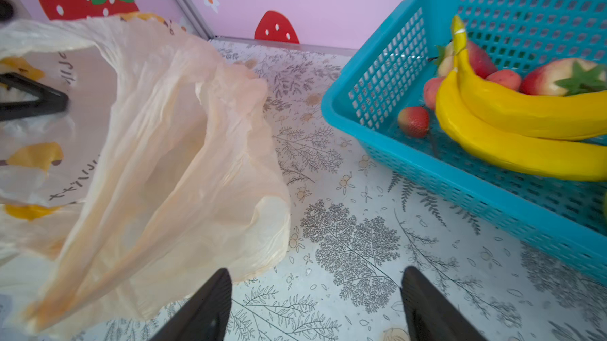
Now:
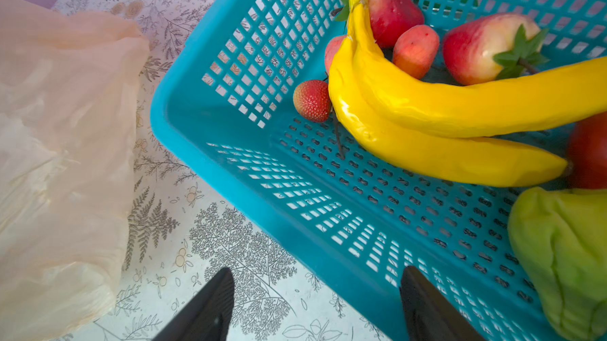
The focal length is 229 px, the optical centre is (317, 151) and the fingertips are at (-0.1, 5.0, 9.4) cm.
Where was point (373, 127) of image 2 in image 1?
[477, 132]
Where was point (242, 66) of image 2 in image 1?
[368, 90]
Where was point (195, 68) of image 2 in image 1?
[347, 85]
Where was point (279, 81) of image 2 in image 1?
[384, 107]
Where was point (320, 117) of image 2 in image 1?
[422, 132]
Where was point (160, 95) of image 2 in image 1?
[329, 96]
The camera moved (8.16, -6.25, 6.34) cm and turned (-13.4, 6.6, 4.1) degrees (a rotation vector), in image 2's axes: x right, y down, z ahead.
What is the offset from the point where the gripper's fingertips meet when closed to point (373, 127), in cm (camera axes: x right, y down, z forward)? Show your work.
Same point in image 1: (477, 132)
Lens distortion: small
With the camera's turn undone = (477, 132) rotated by (13.4, -6.6, -4.1) degrees = (444, 69)
Parallax in x = 444 - 373 = 71 px
Pixels from centre = 444 - 317 = 127 px
Depth = (focal length × move right - pixels from centre × move ahead) / parallax = (229 × 8.16 - 127 × 6.34) / 71 = (1868.64 - 805.18) / 71 = 1063.46 / 71 = 15.0 cm
Right of the camera = (x - centre x) × depth / focal length = (373 - 317) × 15.0 / 229 = 3.7 cm
Down from the camera = (y - centre y) × depth / focal length = (127 - 151) × 15.0 / 229 = -1.6 cm
Offset = (right, down, depth) - fingertips = (3.7, -1.6, 15.0) - (-0.1, 5.0, 9.4) = (3.8, -6.6, 5.6) cm
Would the fingertips close on that exact spot? no
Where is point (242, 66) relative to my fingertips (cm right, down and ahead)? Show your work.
Same point in image 1: (368, 90)
Lens distortion: small
With the camera's turn undone = (368, 90) rotated by (13.4, -6.6, -4.1) degrees = (338, 26)
Parallax in x = 338 - 242 = 96 px
Pixels from centre = 338 - 317 = 21 px
Depth = (focal length × move right - pixels from centre × move ahead) / parallax = (229 × 8.16 - 21 × 6.34) / 96 = (1868.64 - 133.14) / 96 = 1735.5 / 96 = 18.1 cm
Right of the camera ≈ -5.9 cm
Down from the camera ≈ -6.3 cm
Offset = (right, down, depth) - fingertips = (-5.9, -6.3, 18.1) - (-0.1, 5.0, 9.4) = (-5.8, -11.3, 8.7) cm
Would the fingertips close on that exact spot? no
